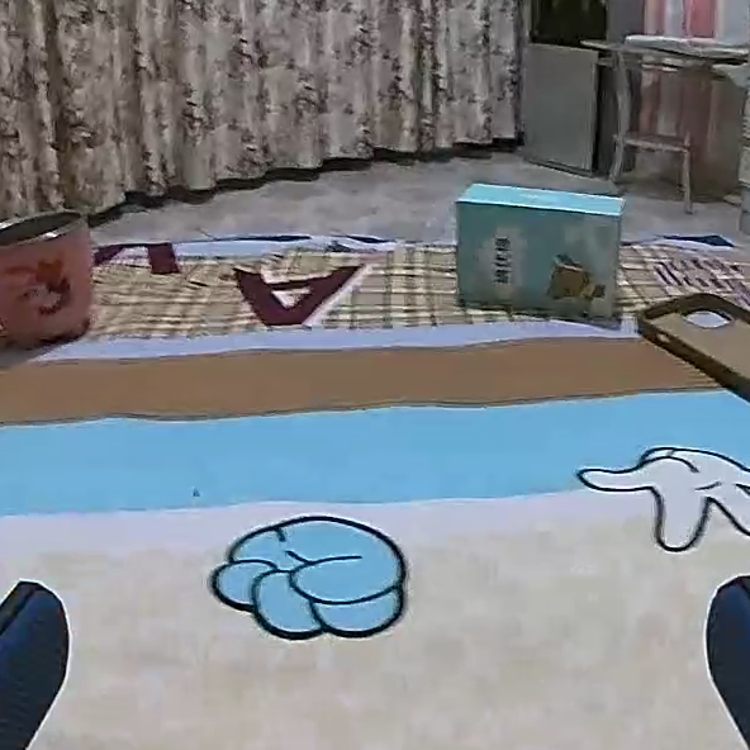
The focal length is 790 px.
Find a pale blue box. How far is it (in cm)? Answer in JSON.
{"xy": [533, 247], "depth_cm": 50.0}
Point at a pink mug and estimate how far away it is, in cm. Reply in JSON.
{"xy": [34, 264], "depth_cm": 43.9}
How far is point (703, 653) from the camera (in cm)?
24.0
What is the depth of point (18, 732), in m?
0.09
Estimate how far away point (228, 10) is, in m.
2.43
